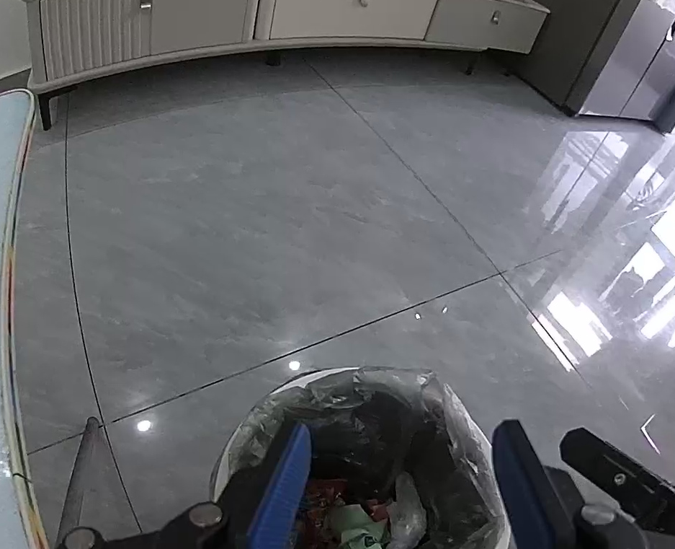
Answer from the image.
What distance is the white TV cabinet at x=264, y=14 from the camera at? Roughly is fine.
Around 43 inches
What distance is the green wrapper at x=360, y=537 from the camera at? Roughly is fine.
Around 16 inches
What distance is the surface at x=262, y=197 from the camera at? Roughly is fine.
Around 36 inches
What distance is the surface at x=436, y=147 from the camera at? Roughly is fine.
Around 47 inches
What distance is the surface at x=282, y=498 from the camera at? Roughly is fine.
Around 4 inches
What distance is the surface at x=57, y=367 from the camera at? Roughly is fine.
Around 24 inches
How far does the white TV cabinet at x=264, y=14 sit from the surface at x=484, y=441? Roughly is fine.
Around 47 inches
